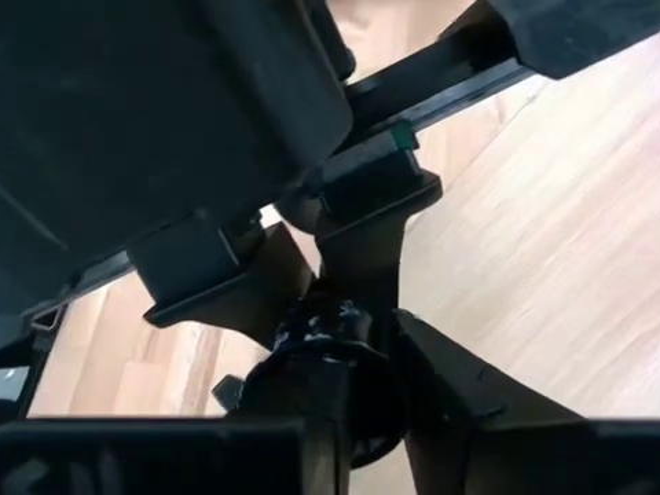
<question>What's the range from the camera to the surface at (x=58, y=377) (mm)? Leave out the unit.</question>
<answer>429</answer>
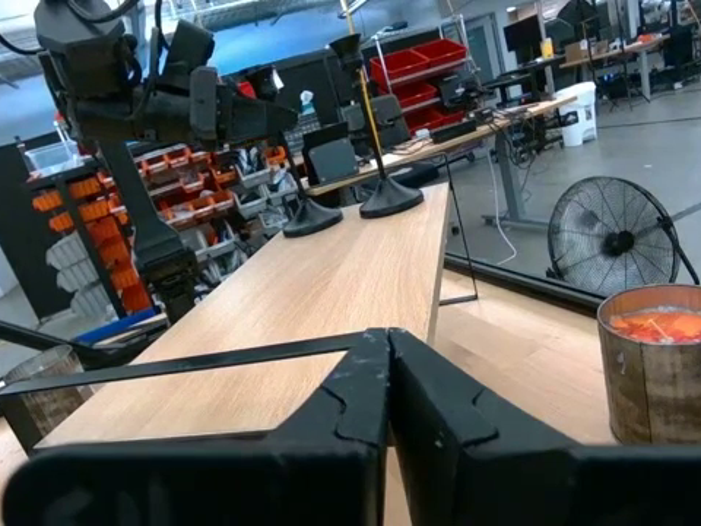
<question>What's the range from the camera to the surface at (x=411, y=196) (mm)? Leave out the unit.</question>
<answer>487</answer>
